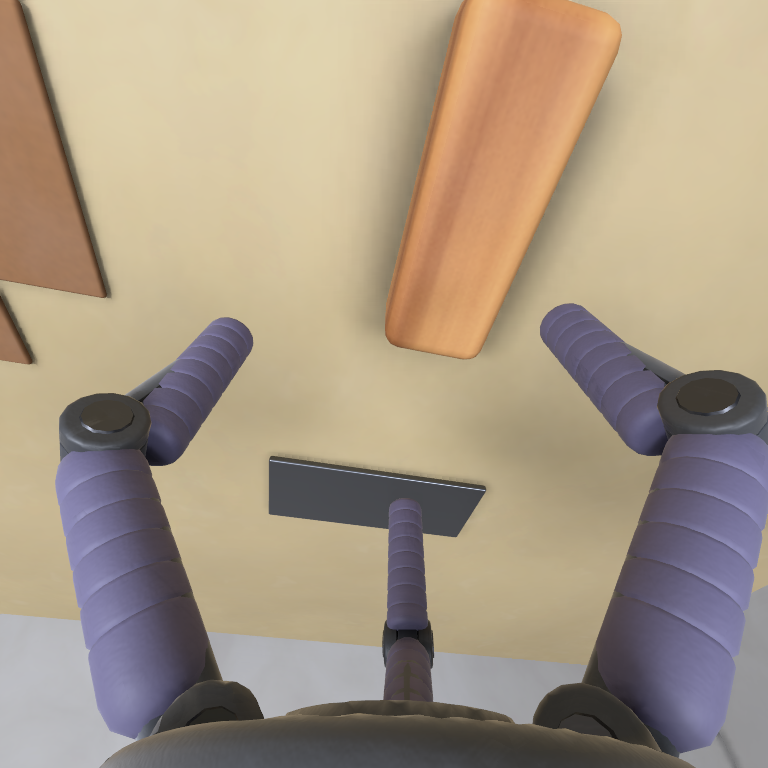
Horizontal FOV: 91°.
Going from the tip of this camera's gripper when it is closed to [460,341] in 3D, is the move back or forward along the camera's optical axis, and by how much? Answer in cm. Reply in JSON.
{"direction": "forward", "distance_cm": 4.9}

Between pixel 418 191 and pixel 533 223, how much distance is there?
46 mm

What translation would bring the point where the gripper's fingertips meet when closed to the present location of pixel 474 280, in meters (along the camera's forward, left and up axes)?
(0.030, -0.033, 0.050)

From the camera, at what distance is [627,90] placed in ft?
0.490

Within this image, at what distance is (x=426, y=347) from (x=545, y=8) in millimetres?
120

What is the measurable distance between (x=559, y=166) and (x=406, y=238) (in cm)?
6.1

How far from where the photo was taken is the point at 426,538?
1.230 feet

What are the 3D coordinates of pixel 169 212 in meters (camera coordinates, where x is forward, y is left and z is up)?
(0.182, 0.104, 0.083)

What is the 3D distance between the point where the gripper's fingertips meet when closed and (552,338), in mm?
53

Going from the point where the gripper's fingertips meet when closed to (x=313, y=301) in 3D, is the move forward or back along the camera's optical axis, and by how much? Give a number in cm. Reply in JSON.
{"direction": "forward", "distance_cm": 8.1}

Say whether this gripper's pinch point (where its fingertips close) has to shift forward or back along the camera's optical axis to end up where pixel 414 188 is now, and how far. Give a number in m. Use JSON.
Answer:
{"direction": "forward", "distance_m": 0.034}

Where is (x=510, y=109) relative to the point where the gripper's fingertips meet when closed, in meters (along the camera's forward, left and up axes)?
(-0.008, -0.036, 0.095)

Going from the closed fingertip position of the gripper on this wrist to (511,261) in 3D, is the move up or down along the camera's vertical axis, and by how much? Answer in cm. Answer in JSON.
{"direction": "up", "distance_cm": 5.6}

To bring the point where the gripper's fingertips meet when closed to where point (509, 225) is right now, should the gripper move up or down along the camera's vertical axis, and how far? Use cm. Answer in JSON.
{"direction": "up", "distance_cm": 6.7}

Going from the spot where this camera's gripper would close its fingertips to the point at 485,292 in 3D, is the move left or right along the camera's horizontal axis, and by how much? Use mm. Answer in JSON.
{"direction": "right", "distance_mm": 39}

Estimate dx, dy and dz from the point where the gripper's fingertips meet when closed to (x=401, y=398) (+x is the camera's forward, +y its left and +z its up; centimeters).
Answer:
(12.7, -0.7, -0.4)

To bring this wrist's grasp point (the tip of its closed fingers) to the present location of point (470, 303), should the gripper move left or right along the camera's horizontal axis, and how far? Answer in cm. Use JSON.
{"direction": "right", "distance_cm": 3.3}

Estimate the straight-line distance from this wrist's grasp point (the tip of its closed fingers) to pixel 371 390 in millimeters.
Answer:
123

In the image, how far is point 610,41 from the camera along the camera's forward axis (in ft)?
0.367

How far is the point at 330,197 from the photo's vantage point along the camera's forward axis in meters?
0.177
